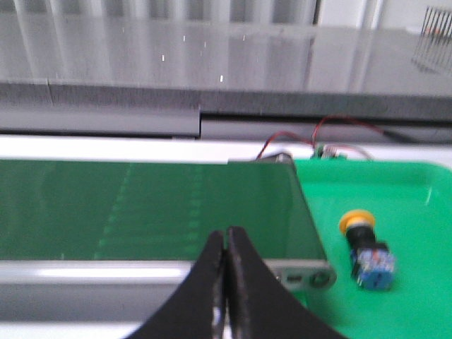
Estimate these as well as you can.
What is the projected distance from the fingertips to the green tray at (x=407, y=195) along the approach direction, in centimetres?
For the fingertips to be even with the green tray at (x=407, y=195), the arm must advance 32.8 cm.
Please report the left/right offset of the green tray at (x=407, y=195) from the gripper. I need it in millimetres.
To be in line with the green tray at (x=407, y=195), the fingertips should slide 240 mm right.
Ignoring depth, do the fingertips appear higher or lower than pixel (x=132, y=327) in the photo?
The fingertips are higher in the photo.
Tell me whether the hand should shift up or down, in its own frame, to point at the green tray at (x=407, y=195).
To aim directly at the green tray at (x=407, y=195), the end effector must shift, in its own frame, down.
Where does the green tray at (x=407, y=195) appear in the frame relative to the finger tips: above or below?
The green tray at (x=407, y=195) appears above the finger tips in the frame.
